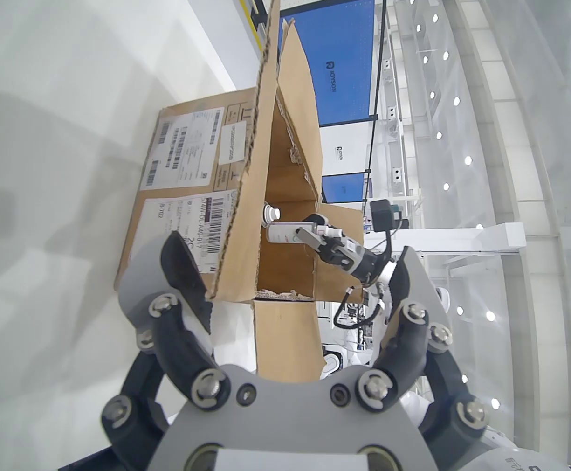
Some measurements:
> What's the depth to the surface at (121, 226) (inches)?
9.7 in.
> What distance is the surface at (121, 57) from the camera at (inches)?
9.4 in.
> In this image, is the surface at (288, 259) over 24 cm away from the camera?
Yes.
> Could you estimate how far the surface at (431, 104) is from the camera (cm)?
590.8 cm.
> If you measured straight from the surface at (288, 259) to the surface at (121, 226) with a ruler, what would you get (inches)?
12.5 in.
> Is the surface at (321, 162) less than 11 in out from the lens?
No.
